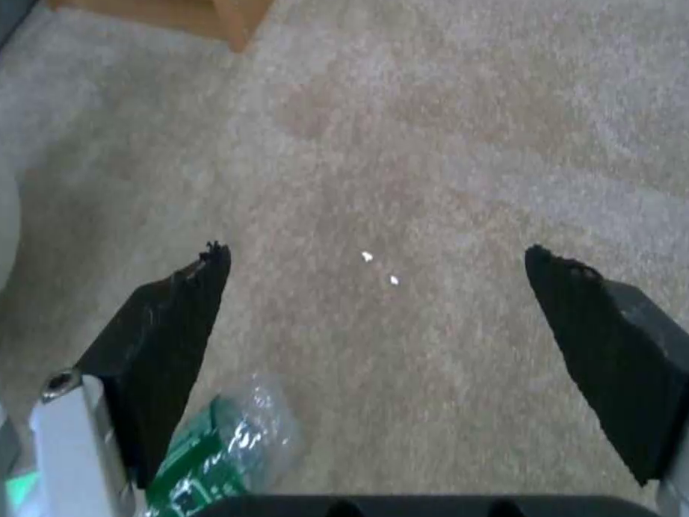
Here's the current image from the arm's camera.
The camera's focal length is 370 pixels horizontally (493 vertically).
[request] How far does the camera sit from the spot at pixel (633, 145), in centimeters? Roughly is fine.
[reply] 33
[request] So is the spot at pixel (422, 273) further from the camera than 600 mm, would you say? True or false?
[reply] False
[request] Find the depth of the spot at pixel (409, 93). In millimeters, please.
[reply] 400
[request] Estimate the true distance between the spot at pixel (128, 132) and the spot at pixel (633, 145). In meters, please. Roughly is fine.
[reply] 0.55
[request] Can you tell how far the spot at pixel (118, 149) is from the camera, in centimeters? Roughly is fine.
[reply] 45
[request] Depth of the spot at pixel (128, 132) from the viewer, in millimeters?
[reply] 456
